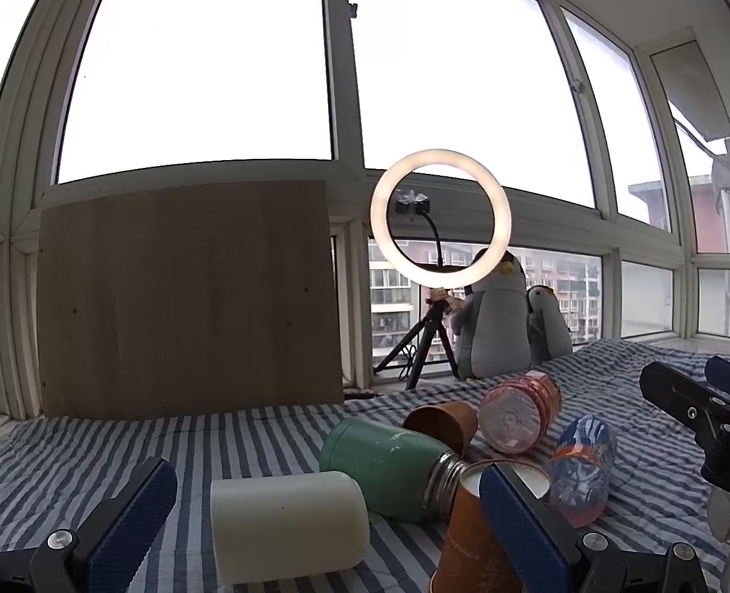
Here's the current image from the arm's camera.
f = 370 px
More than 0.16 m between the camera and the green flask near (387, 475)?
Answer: Yes.
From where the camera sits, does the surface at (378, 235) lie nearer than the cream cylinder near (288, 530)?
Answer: No.
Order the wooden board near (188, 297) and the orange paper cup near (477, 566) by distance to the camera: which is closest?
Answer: orange paper cup
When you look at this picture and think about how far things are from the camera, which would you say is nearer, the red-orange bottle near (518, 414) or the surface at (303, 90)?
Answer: red-orange bottle near (518, 414)
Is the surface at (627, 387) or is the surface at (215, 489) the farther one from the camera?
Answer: surface at (627, 387)
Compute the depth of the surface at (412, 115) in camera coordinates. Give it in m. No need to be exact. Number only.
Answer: 0.82
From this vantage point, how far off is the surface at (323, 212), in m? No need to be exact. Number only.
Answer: 0.65
